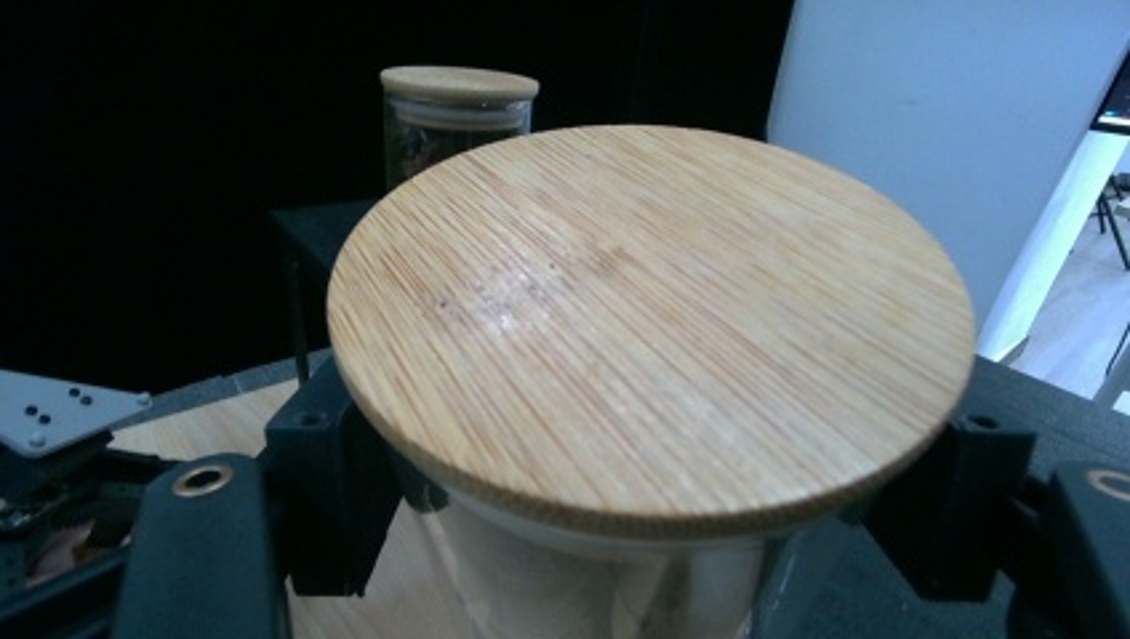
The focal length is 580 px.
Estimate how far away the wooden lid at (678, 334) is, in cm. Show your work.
Actual span ≈ 7.4 cm
Opposite edges: (328, 314), (971, 352)
Apparent span = √((971 - 328)² + (352 - 314)²) = 644 px
Depth = focal length · actual span / apparent span = 580 · 7.4 / 644 = 6.7 cm
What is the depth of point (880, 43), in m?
1.464
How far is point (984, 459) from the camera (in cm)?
6.9
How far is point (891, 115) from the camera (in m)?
1.496
